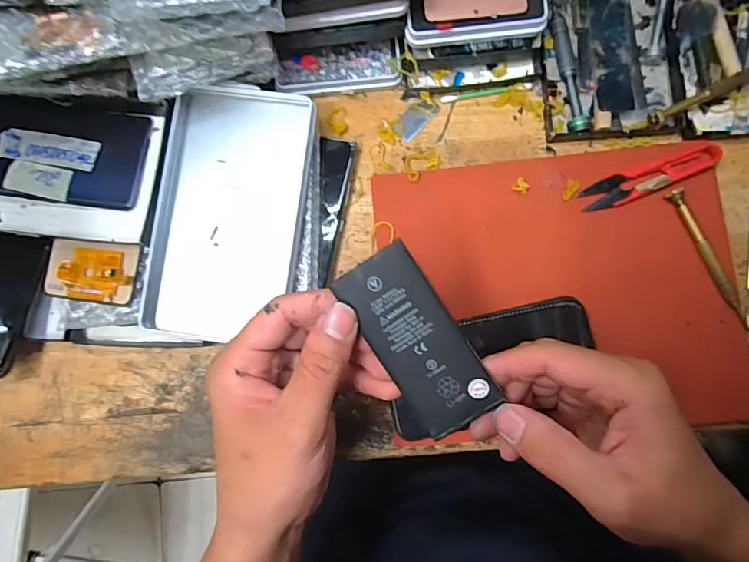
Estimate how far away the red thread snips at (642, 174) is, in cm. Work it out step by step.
Edges: (577, 197), (720, 147)
Physical span across the line of sight: about 11.2 cm
Apparent span = sqrt((720 - 577)^2 + (197 - 147)^2) = 151 px
Focal length: about 480 px
Depth = focal length * physical span / apparent span = 480 * 11.2 / 151 = 35.6 cm
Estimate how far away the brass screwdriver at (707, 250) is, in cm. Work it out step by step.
Edges: (670, 191), (748, 328)
Physical span across the line of sight: about 11.4 cm
Apparent span = sqrt((748 - 670)^2 + (328 - 191)^2) = 158 px
Depth = focal length * physical span / apparent span = 480 * 11.4 / 158 = 34.6 cm
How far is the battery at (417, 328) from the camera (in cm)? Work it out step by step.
Edges: (356, 266), (465, 428)
Physical span across the line of sight: about 9.9 cm
Apparent span = sqrt((465 - 356)^2 + (428 - 266)^2) = 195 px
Depth = focal length * physical span / apparent span = 480 * 9.9 / 195 = 24.4 cm
